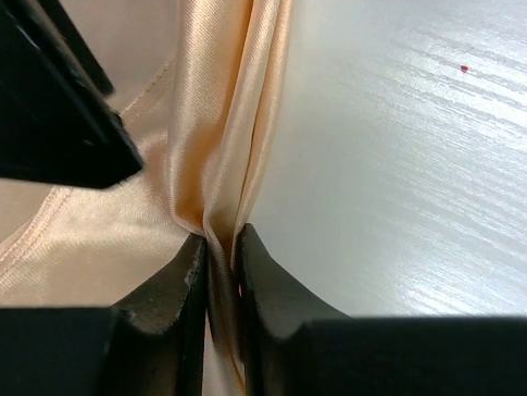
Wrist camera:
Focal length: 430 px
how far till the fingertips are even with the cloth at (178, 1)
2 inches
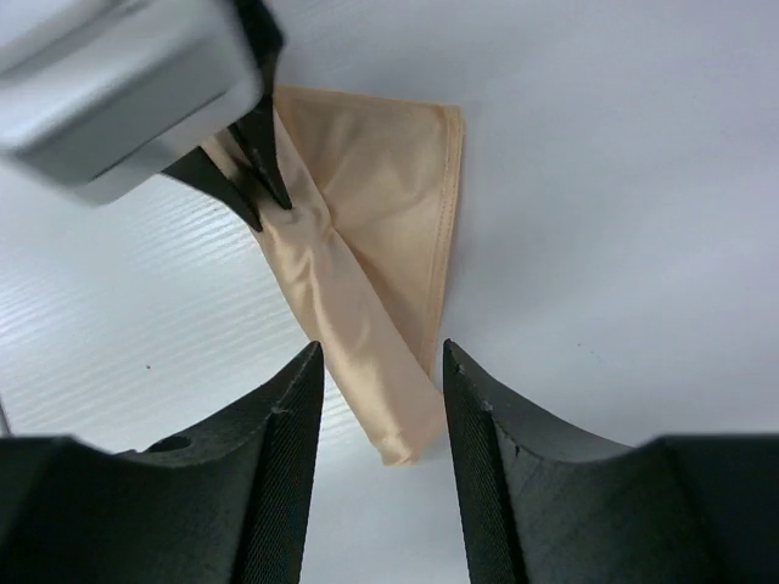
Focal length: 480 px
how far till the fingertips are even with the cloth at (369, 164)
6 inches
